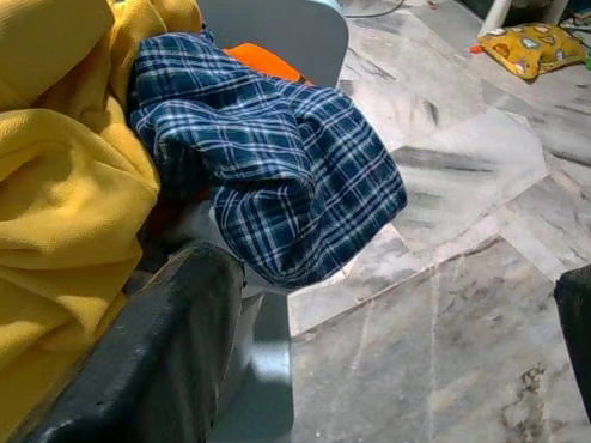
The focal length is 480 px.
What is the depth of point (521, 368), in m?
0.967
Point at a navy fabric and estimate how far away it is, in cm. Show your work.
Location: (305, 182)
Edge pixels: (139, 52), (369, 240)
Span in pixels = √((369 - 139)² + (240 - 52)²) = 297 px
True span ≈ 17.0 cm
Distance = focal length · true span / span in pixels = 480 · 17.0 / 297 = 27.5 cm
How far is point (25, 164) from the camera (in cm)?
23.3
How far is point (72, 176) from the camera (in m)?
0.242
